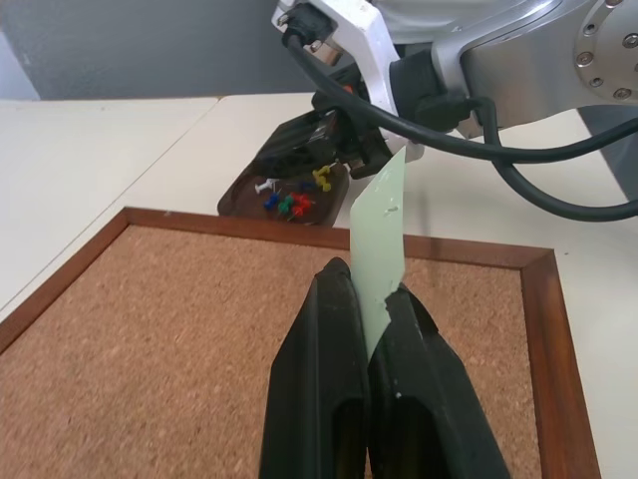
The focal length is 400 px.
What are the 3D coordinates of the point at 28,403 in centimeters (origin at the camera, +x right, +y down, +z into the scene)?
(-13.6, 7.5, 18.3)

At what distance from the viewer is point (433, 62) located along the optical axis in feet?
0.65

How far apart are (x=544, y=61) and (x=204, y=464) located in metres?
0.23

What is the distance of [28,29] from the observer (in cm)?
77.5

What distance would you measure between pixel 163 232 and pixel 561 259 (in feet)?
0.84

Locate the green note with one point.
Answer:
(379, 239)

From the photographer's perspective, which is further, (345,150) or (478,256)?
(345,150)

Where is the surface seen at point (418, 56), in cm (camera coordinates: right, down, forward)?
(5.1, -9.6, 20.1)

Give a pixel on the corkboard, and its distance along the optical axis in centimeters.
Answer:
(150, 329), 20.9 centimeters

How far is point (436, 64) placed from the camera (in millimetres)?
197

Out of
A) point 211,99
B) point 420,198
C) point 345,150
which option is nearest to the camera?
point 345,150

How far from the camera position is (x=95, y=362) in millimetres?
196

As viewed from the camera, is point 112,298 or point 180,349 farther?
point 112,298

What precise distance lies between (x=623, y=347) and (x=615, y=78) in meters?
0.12

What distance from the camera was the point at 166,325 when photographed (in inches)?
8.27

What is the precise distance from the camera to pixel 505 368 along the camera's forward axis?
0.17 m

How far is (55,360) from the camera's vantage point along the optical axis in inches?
7.88

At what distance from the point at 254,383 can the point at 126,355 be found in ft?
0.23

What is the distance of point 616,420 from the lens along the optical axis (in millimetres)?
161
